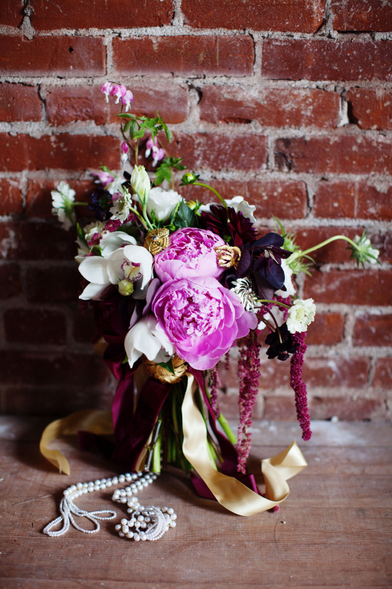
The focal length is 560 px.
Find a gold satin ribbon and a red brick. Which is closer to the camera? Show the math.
Gold satin ribbon: pixel (194, 455), depth ≈ 69.6 cm
Red brick: pixel (107, 112), depth ≈ 78.5 cm
Depths: 69.6 < 78.5
Closer: gold satin ribbon
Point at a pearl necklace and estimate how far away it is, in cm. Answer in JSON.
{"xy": [140, 514], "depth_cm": 67.1}
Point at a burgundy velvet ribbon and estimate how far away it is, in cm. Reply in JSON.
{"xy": [223, 447], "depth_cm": 75.1}
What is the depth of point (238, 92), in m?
0.774
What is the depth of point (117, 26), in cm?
76.1
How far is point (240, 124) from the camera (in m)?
0.787
